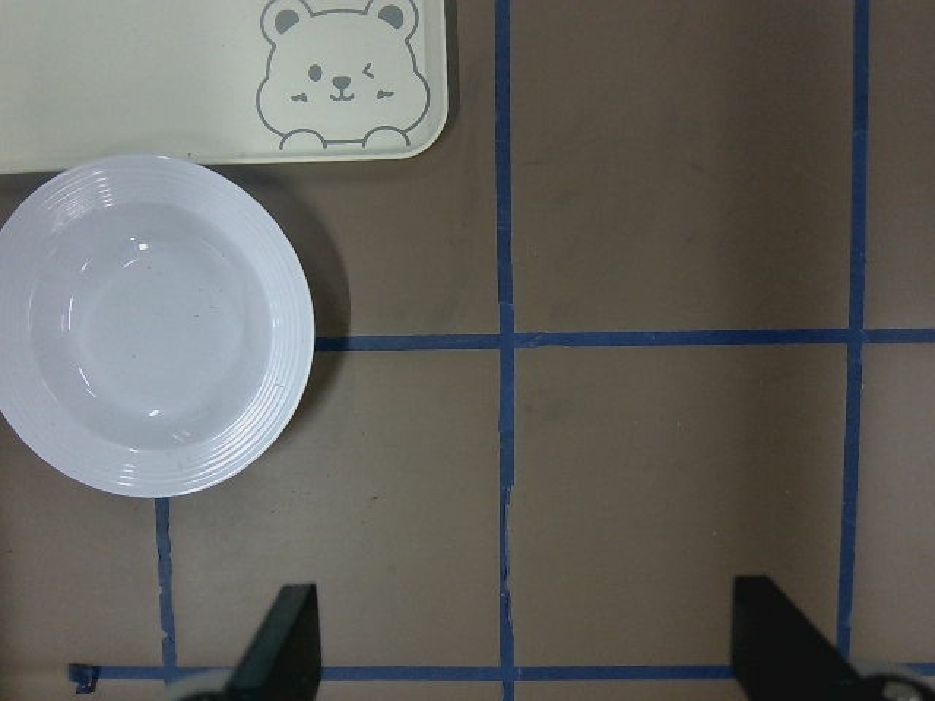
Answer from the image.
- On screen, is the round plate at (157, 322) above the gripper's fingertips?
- Yes.
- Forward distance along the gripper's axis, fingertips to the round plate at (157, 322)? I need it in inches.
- About 12.4 inches.
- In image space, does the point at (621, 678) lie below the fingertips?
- Yes.
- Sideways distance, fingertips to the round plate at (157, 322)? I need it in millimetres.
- Left by 229 millimetres.
